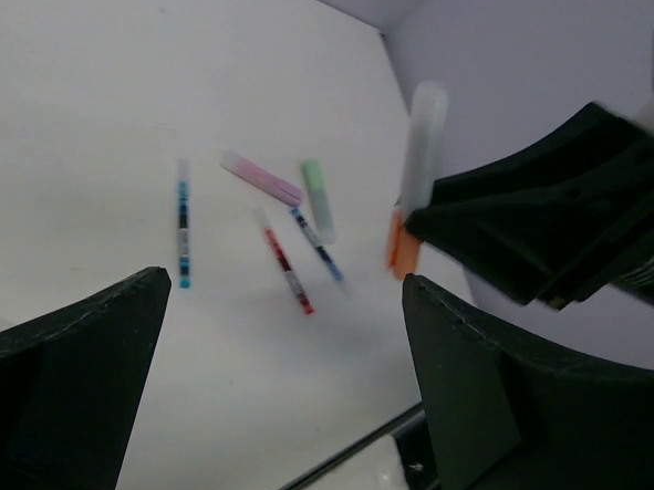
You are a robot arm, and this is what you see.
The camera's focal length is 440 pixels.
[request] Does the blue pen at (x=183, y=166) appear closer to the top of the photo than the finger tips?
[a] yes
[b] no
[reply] [a]
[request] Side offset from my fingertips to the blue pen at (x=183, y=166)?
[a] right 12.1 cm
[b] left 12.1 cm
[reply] [b]
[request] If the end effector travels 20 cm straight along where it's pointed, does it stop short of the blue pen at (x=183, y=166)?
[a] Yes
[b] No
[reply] [a]
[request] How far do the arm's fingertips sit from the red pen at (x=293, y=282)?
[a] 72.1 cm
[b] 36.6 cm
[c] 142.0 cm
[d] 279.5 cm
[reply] [b]
